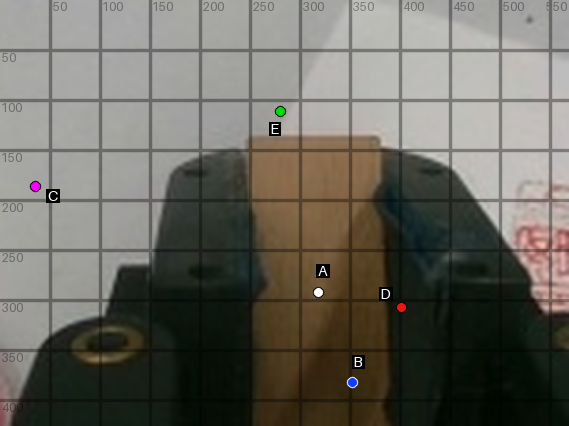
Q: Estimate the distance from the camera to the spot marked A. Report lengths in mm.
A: 100mm.
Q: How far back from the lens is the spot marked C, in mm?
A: 195mm.
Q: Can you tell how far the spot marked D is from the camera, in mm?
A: 94mm.
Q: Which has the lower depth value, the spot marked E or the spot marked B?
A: The spot marked B.
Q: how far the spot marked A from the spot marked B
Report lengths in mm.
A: 12mm.
